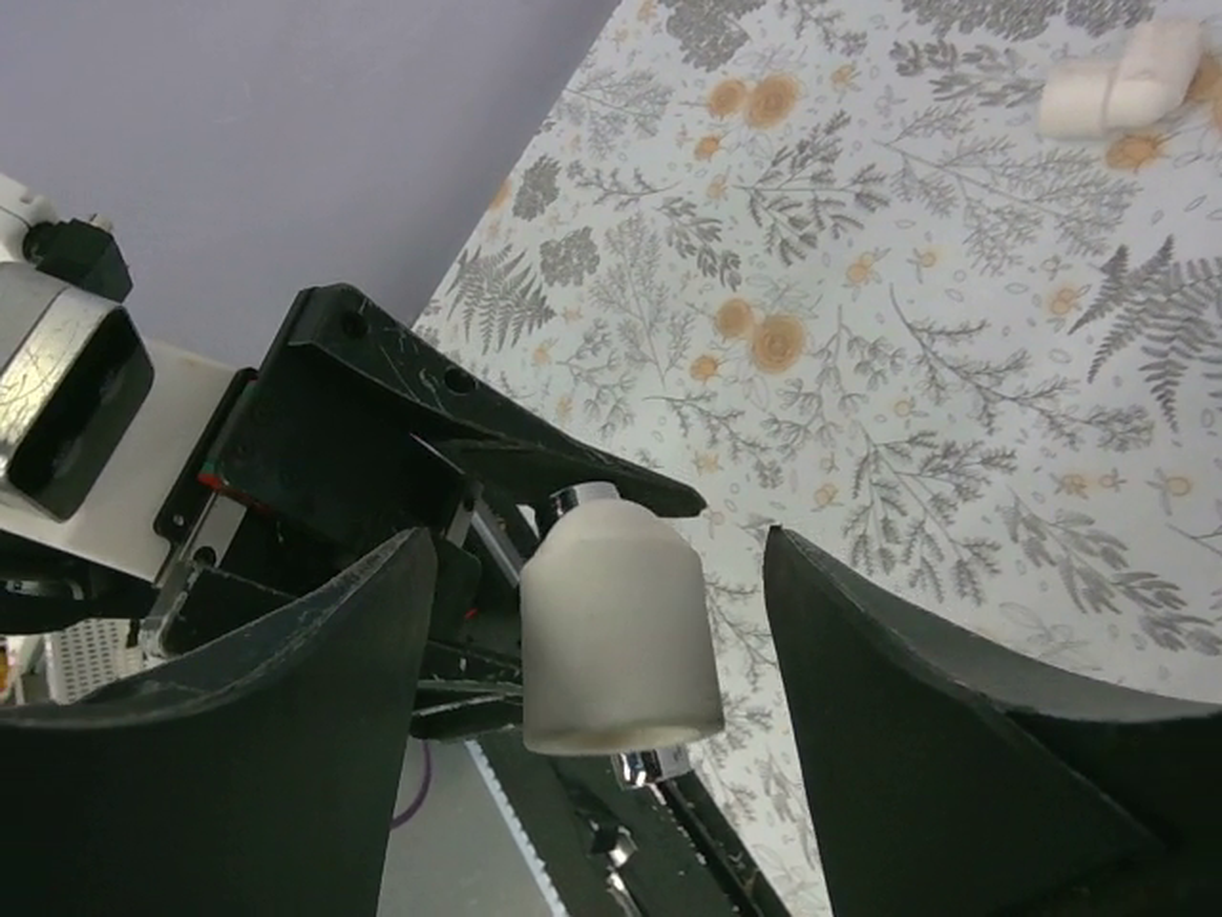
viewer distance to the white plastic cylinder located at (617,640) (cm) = 12.2
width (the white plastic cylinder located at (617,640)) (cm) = 3.3
